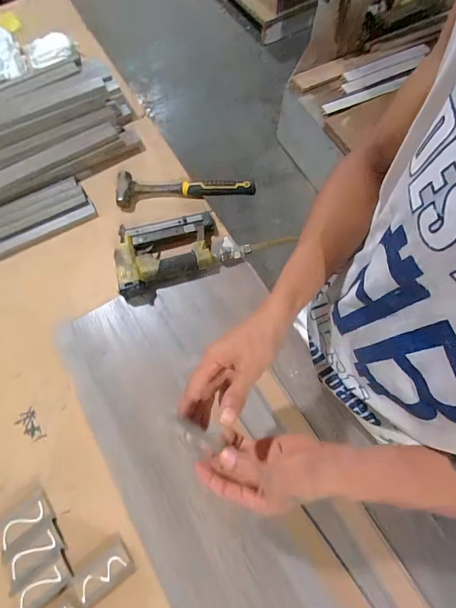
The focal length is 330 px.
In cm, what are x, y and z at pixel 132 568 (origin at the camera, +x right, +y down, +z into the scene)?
(-13.5, 37.0, 46.9)

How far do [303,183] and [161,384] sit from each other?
1.745 metres

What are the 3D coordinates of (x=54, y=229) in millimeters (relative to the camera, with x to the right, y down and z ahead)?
(-346, -148, 653)

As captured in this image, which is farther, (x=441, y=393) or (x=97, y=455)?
(x=97, y=455)

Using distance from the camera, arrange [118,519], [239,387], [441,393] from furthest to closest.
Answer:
[118,519], [239,387], [441,393]

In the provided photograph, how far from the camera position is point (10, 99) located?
2.352 ft

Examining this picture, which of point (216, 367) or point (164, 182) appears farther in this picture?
point (164, 182)

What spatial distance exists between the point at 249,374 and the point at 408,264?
0.182 metres

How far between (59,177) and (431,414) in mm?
752

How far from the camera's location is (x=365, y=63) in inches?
67.07

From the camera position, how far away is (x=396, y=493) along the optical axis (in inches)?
13.14

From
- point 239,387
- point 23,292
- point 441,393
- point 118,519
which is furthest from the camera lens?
point 23,292

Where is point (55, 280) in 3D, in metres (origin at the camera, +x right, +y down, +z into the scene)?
(-0.337, -0.045, 0.641)

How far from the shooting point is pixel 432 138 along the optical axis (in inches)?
9.31

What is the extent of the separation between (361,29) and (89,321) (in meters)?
2.146

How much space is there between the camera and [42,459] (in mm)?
515

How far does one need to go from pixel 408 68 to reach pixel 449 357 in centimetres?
202.9

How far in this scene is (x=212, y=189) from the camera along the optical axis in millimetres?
677

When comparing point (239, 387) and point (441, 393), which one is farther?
point (239, 387)

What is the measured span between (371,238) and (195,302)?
32.1 centimetres

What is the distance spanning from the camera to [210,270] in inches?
24.25

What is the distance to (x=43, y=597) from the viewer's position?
1.483ft

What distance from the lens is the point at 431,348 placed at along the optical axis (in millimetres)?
280
